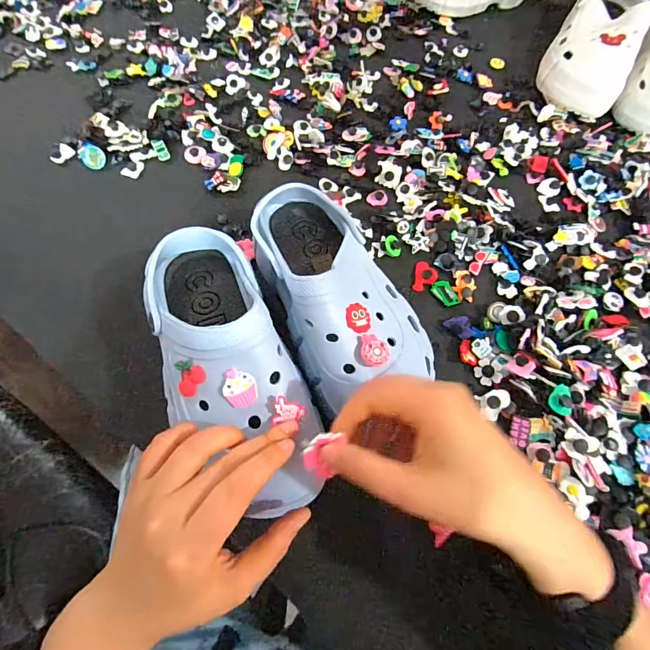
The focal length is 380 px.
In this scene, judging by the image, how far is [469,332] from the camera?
385 mm

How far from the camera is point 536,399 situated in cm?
34.5

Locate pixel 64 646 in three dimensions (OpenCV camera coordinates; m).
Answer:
(-0.145, 0.179, 0.230)

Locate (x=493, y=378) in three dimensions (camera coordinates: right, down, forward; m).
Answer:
(0.162, 0.051, 0.367)

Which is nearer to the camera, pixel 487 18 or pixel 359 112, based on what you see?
pixel 359 112

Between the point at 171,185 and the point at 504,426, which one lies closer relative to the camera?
the point at 504,426

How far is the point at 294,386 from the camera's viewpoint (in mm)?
284

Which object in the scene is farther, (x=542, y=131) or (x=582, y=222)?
(x=542, y=131)

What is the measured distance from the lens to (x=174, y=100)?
520 millimetres

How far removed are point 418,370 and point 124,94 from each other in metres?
0.548

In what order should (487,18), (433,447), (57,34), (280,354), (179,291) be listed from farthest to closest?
1. (487,18)
2. (57,34)
3. (179,291)
4. (280,354)
5. (433,447)

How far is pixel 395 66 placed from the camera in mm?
570

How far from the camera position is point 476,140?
1.680 feet

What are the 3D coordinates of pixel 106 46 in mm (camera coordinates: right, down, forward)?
(-331, -423, 568)

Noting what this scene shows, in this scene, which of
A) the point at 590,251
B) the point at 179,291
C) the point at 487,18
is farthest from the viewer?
the point at 487,18

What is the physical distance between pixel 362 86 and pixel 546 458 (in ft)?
1.732

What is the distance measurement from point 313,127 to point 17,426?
714 millimetres

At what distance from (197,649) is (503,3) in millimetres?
1042

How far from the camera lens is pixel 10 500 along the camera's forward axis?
0.667 meters

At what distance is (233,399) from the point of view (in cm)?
26.9

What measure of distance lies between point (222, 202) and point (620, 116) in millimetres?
574

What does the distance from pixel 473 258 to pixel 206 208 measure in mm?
316

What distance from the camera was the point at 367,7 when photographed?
627mm
